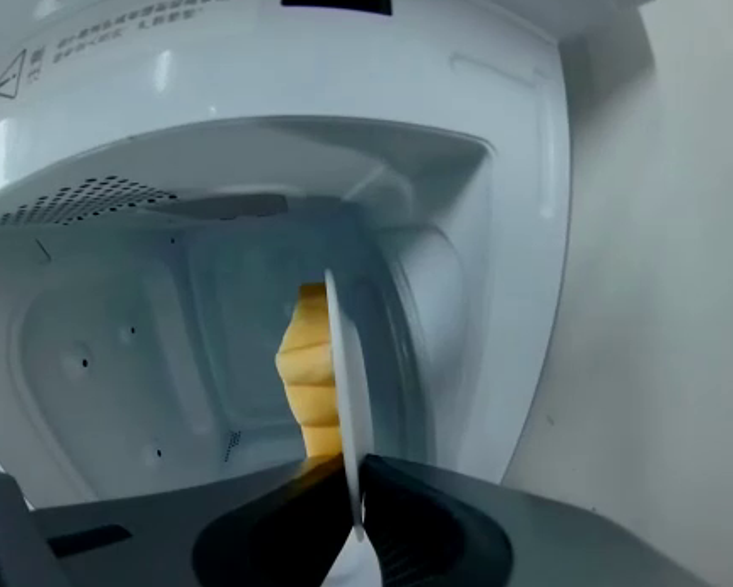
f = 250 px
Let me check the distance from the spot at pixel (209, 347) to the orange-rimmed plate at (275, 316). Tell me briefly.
I can't see the orange-rimmed plate here.

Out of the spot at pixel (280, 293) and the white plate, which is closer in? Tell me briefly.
It's the white plate.

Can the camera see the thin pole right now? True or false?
False

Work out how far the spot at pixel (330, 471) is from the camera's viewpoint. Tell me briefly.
Roughly 83 millimeters from the viewpoint.

